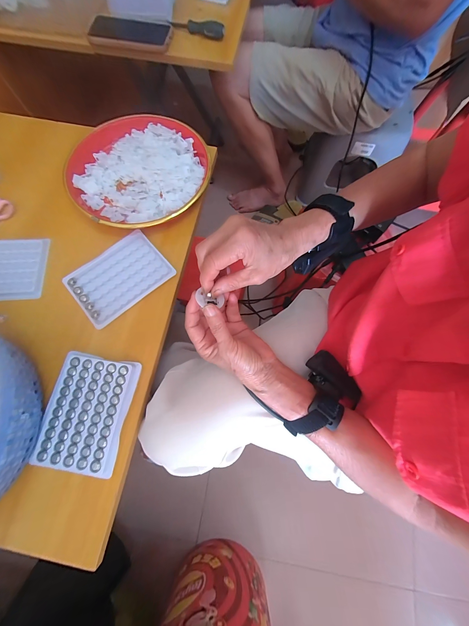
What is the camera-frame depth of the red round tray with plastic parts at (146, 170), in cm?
37.5
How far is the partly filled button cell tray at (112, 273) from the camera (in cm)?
33.3
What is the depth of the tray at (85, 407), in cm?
27.9
